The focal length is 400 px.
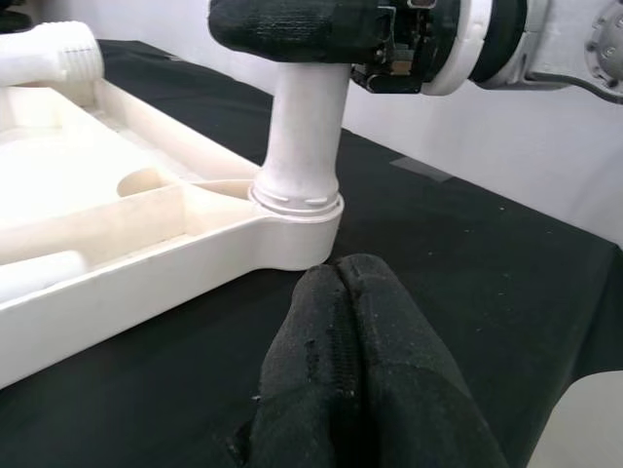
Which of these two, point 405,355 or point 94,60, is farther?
point 94,60

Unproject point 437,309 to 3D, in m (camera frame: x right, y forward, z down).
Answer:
(0.075, 0.235, 0.042)

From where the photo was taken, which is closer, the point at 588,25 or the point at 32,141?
the point at 588,25

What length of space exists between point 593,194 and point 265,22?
12.59 inches

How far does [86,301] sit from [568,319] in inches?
10.72

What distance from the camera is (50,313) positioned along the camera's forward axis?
0.162m

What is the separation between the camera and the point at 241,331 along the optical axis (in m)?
0.196

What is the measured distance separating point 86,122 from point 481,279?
0.325m

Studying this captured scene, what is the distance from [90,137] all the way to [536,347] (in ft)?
1.131

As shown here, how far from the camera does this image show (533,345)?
224mm

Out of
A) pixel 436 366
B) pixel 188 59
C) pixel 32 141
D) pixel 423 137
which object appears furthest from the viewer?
pixel 188 59

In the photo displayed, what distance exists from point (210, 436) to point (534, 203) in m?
0.349

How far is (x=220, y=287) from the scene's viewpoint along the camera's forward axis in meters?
0.219

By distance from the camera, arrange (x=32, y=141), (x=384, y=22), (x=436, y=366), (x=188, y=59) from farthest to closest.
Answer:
(x=188, y=59)
(x=32, y=141)
(x=384, y=22)
(x=436, y=366)

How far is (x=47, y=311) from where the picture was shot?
0.161 m

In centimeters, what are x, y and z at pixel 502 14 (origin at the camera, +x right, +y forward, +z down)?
(8.3, 16.9, -9.8)

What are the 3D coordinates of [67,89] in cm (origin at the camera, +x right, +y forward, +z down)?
(-22.3, 36.2, -13.8)

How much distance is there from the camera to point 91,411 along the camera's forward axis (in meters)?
0.153

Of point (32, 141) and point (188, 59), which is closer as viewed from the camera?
point (32, 141)

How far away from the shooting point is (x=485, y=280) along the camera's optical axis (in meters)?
0.268

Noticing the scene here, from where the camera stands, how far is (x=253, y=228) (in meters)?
0.215

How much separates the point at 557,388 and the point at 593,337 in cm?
5.7

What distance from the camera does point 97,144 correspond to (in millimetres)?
302
